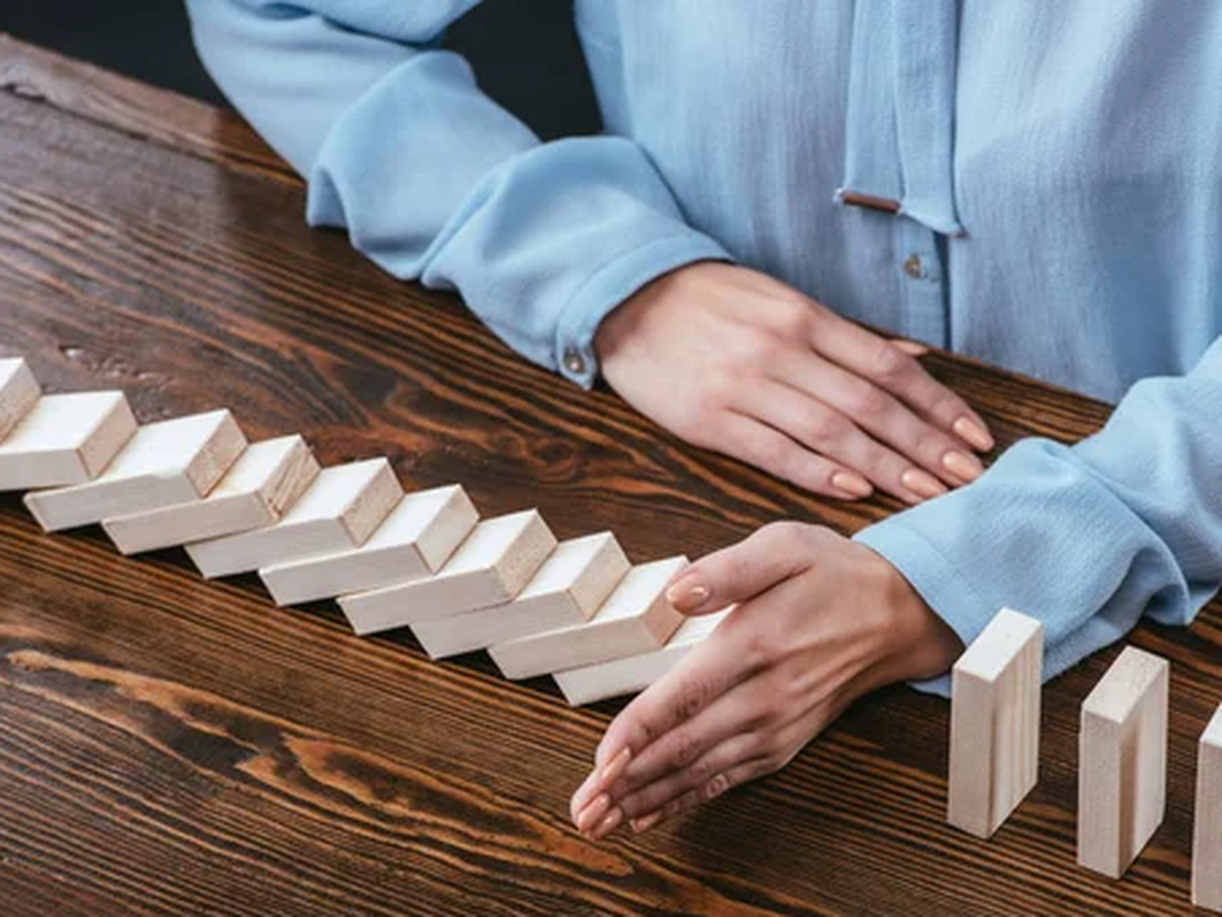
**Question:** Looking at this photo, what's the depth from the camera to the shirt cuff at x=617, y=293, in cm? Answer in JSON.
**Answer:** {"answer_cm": 132.6}

